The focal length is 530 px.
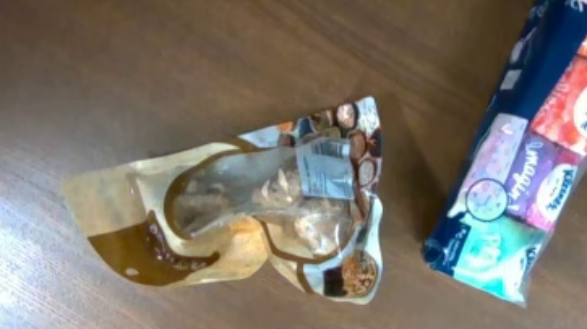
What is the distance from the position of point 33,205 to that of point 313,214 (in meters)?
0.223

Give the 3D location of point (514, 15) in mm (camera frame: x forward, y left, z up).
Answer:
(362, -157, 106)

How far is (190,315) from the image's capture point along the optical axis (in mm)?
414

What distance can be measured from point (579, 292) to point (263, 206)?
24.5 centimetres

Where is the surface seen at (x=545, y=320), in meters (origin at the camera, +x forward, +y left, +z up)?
(0.371, -0.192, -0.118)

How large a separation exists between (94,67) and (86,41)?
0.019 m

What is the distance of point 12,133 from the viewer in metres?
0.427

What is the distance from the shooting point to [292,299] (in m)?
0.401

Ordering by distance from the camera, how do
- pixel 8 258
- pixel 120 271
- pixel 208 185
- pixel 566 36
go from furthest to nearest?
pixel 8 258 → pixel 208 185 → pixel 120 271 → pixel 566 36

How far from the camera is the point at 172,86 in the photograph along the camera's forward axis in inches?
15.93

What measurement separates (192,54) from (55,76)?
0.336 ft

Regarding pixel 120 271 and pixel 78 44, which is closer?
pixel 120 271

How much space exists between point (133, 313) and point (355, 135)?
0.221 m

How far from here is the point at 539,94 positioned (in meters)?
0.308

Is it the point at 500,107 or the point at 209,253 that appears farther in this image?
the point at 209,253

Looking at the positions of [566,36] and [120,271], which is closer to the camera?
[566,36]

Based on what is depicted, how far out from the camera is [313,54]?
38.7 centimetres

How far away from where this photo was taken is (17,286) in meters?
0.434

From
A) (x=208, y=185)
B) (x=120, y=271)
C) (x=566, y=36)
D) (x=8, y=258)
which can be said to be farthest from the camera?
(x=8, y=258)

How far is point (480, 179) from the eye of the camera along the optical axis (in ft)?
1.041

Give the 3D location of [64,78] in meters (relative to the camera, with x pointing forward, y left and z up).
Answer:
(0.417, 0.165, 0.061)

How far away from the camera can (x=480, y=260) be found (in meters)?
0.316

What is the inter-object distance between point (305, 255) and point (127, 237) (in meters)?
0.125
